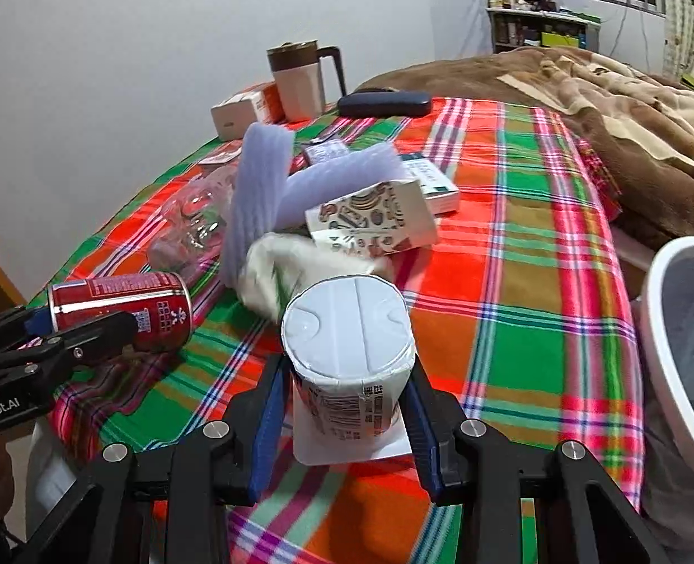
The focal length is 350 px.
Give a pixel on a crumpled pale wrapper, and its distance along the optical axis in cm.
286,266, 19.3cm
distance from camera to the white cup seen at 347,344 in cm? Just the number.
10.7
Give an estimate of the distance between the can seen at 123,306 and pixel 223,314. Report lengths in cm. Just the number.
8.3
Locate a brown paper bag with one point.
Not in frame.
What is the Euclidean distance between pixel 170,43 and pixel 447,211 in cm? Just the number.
106.8
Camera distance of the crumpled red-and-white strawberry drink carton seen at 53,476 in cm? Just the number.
Can't see any crumpled red-and-white strawberry drink carton.
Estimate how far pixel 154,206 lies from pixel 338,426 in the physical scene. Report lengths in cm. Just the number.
40.2
